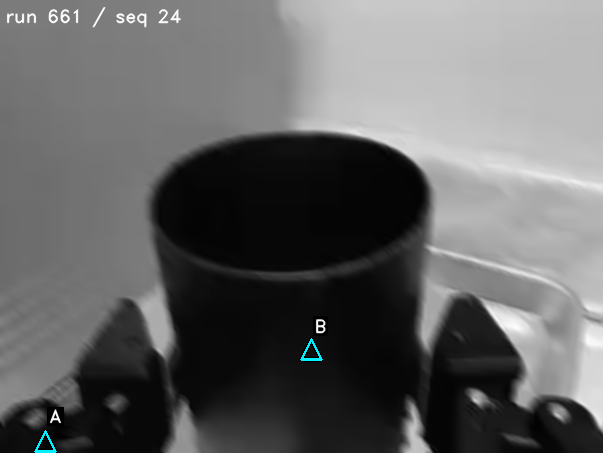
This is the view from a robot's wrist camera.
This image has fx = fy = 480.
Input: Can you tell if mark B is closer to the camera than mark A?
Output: Yes.
